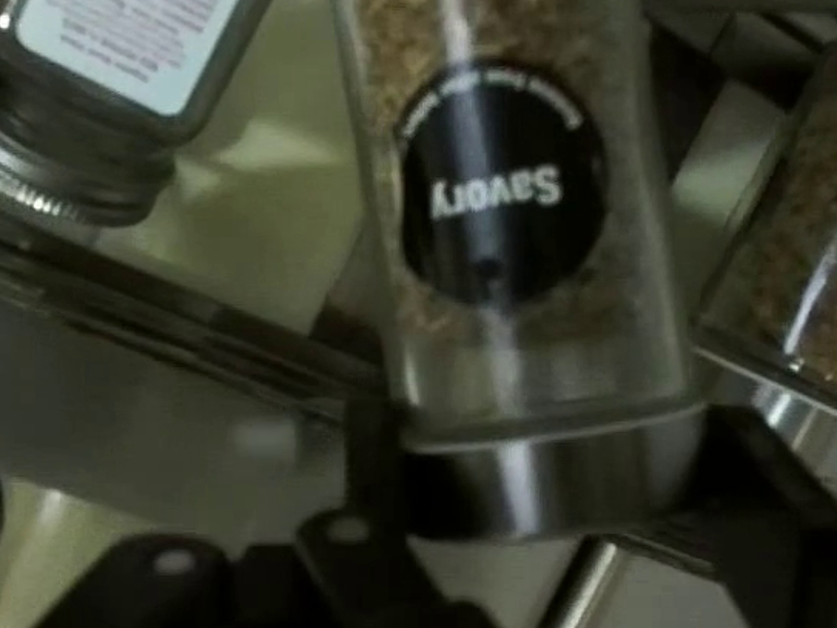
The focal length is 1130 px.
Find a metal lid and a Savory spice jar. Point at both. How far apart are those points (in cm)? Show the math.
Metal lid: pixel (534, 496), depth ≈ 14.3 cm
Savory spice jar: pixel (501, 179), depth ≈ 14.5 cm
Offset in the image plane ≈ 4.1 cm
Depth offset = 14.5 - 14.3 = 0.2 cm
Straight-line distance = sqrt(offset in the image plane^2 + depth offset^2) = sqrt(4.1^2 + 0.2^2) = 4.1 cm
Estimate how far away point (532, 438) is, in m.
0.143
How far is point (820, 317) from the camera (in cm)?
21.3
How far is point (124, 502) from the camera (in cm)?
17.4
